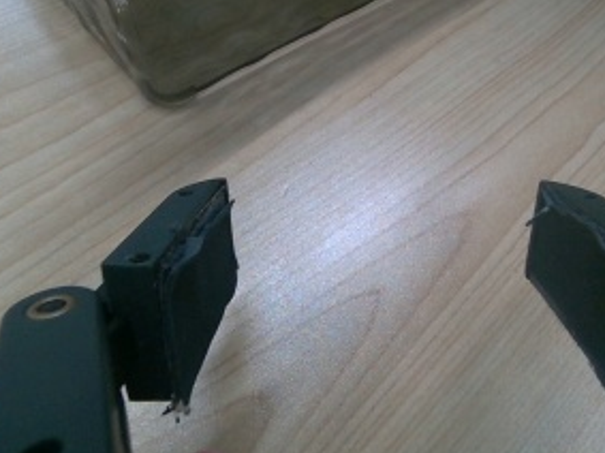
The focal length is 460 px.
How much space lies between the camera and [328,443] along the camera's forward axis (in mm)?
109

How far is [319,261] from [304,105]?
0.058 metres

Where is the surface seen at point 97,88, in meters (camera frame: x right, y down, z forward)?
(-0.066, -0.045, 0.157)

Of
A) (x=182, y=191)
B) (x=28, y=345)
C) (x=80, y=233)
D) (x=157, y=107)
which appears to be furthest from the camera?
(x=157, y=107)

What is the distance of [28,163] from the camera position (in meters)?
0.143

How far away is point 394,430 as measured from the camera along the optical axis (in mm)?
110

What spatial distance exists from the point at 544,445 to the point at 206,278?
0.298 ft

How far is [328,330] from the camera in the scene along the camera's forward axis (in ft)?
0.398

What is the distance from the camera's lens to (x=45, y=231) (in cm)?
13.3

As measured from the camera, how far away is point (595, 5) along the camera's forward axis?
0.630ft

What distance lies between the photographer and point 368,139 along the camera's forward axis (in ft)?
0.496

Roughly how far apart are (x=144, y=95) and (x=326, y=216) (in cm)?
7.2

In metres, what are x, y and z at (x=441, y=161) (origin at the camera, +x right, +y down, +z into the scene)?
(0.046, -0.021, 0.148)

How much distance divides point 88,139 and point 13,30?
57 mm

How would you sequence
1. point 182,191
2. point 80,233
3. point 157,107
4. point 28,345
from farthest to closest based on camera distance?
point 157,107
point 80,233
point 182,191
point 28,345

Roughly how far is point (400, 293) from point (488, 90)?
8.9 cm

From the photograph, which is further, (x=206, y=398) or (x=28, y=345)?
(x=206, y=398)

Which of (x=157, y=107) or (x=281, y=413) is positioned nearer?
(x=281, y=413)

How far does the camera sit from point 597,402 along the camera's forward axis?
0.113 meters

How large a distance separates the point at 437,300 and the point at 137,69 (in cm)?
11.2

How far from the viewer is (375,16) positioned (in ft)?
0.590

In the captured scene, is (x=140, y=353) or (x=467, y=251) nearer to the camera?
(x=140, y=353)

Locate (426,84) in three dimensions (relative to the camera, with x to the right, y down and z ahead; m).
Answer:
(0.045, -0.052, 0.164)
